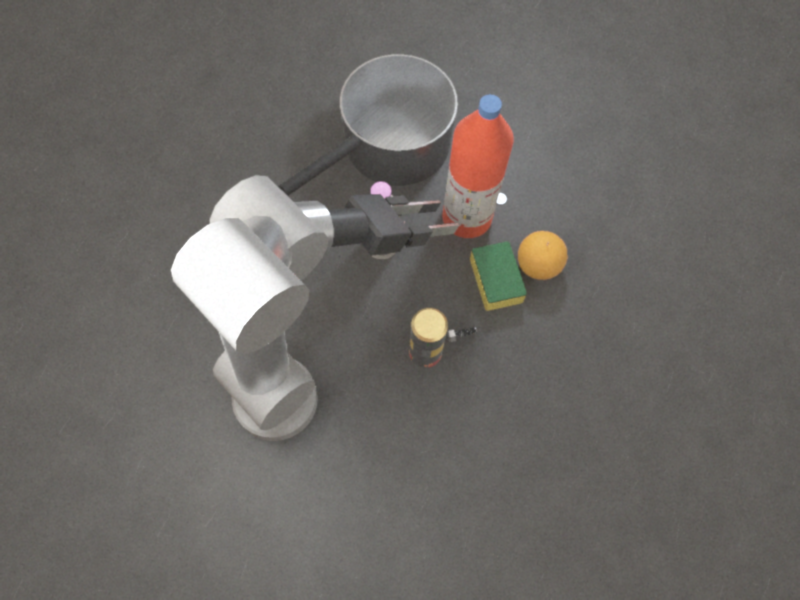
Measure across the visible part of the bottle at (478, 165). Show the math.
True span ≈ 8.3 cm
Edge pixels: (450, 161), (505, 170)
Span in pixels = √((505 − 450)² + (170 − 161)²) = 56 px
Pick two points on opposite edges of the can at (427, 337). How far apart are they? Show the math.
True span ≈ 5.0 cm
Edge pixels: (411, 334), (444, 341)
Span in pixels = √((444 − 411)² + (341 − 334)²) = 34 px
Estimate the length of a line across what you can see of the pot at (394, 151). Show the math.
True span ≈ 19.6 cm
Edge pixels: (342, 118), (431, 175)
Span in pixels = √((431 − 342)² + (175 − 118)²) = 106 px
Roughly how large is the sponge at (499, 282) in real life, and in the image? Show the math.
True span ≈ 10.8 cm
Edge pixels: (488, 245), (507, 305)
Span in pixels = √((507 − 488)² + (305 − 245)²) = 63 px
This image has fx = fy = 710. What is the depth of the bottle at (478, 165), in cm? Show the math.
Distance = focal length × true span / span in pixels = 710 × 8.3 / 56 = 105.2 cm
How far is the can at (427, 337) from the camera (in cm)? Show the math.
Distance = focal length × true span / span in pixels = 710 × 5.0 / 34 = 104.4 cm
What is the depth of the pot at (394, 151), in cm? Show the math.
Distance = focal length × true span / span in pixels = 710 × 19.6 / 106 = 131.3 cm
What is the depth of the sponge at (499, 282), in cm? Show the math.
Distance = focal length × true span / span in pixels = 710 × 10.8 / 63 = 121.7 cm
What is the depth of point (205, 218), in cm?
124.8
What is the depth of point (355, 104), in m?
1.30
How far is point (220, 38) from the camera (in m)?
1.40
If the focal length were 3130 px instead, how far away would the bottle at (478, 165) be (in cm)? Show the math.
Distance = focal length × true span / span in pixels = 3130 × 8.3 / 56 = 463.9 cm
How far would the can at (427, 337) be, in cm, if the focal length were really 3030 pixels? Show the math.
Distance = focal length × true span / span in pixels = 3030 × 5.0 / 34 = 445.6 cm
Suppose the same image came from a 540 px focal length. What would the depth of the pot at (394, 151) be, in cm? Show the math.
Distance = focal length × true span / span in pixels = 540 × 19.6 / 106 = 99.8 cm
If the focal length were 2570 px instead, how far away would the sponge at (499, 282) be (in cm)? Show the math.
Distance = focal length × true span / span in pixels = 2570 × 10.8 / 63 = 440.6 cm
